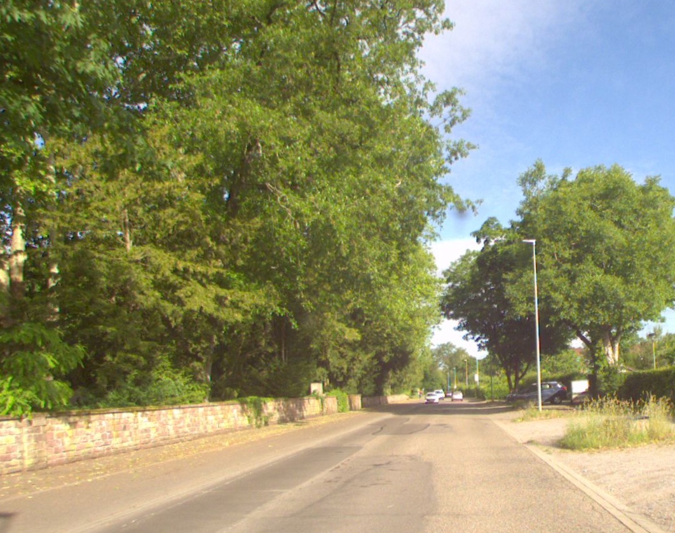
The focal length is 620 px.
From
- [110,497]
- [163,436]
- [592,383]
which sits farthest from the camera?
[592,383]

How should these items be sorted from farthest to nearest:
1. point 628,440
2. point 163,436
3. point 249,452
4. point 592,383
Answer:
1. point 592,383
2. point 163,436
3. point 249,452
4. point 628,440

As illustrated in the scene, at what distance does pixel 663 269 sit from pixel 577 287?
4260mm

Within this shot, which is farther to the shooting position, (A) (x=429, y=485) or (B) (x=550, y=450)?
(B) (x=550, y=450)

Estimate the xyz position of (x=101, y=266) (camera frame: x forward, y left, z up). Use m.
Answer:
(23.01, 7.70, -0.18)

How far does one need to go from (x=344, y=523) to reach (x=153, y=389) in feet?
46.1

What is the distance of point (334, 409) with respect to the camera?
4611 cm

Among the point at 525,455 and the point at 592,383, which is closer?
the point at 525,455

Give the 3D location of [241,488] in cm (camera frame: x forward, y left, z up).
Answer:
(992, 151, -352)

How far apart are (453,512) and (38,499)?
634cm

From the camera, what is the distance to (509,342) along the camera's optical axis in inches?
2017

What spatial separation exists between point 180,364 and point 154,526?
19.8 m

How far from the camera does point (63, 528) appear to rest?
714 centimetres

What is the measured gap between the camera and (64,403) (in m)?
17.3

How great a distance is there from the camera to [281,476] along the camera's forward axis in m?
11.1

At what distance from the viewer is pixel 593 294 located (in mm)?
29544

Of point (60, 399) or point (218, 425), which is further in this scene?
point (218, 425)

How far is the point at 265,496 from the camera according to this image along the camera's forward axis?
892 cm

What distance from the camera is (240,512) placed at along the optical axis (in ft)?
25.5

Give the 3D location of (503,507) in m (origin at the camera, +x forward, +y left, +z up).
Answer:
(7.21, -2.09, -2.96)

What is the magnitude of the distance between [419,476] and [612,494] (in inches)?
140

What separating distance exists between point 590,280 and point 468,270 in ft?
85.3

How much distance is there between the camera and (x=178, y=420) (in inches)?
822
